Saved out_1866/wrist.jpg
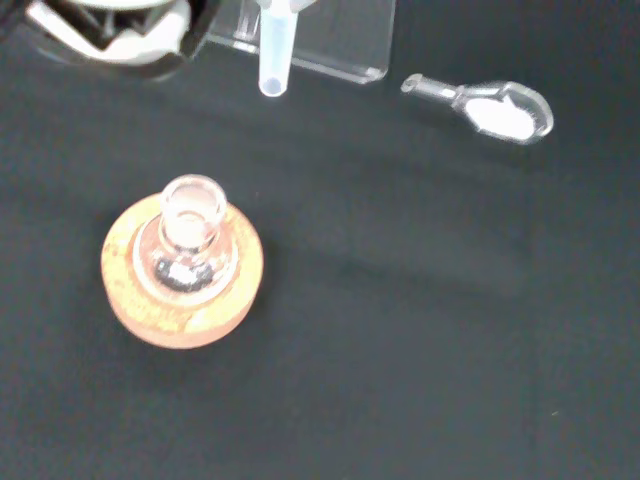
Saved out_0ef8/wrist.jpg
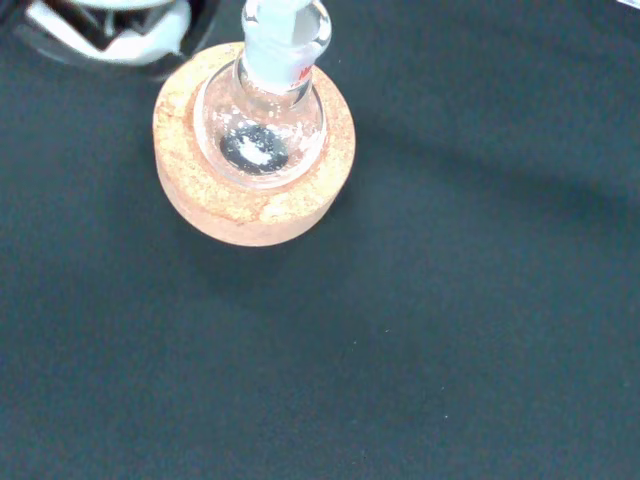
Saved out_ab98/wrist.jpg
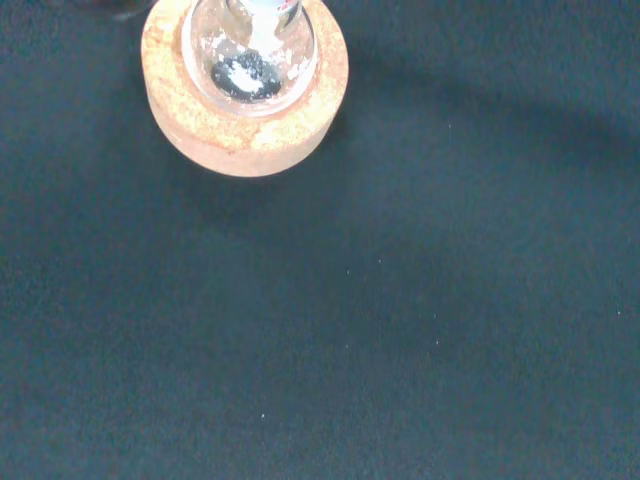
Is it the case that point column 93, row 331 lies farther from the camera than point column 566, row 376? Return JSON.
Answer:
{"answer": false}
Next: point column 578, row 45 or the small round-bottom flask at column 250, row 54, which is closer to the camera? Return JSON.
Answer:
{"answer": "small round-bottom flask at column 250, row 54"}
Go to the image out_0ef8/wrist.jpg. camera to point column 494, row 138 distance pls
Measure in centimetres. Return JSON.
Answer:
{"answer_cm": 29.6}
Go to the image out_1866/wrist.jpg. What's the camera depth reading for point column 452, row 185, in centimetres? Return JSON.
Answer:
{"answer_cm": 40.3}
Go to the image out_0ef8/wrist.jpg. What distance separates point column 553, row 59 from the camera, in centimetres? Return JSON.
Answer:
{"answer_cm": 31.9}
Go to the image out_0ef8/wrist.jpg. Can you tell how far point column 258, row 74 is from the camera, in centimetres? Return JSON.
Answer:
{"answer_cm": 19.3}
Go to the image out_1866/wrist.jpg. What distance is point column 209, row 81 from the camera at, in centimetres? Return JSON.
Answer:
{"answer_cm": 38.9}
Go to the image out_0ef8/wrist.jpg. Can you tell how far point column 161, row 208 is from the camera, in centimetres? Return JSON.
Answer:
{"answer_cm": 24.9}
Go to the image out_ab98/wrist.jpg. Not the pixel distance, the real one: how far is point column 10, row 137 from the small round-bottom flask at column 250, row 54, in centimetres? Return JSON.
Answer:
{"answer_cm": 10.0}
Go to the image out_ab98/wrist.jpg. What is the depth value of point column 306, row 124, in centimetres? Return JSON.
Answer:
{"answer_cm": 23.2}
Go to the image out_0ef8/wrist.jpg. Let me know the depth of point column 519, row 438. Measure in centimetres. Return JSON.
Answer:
{"answer_cm": 25.5}
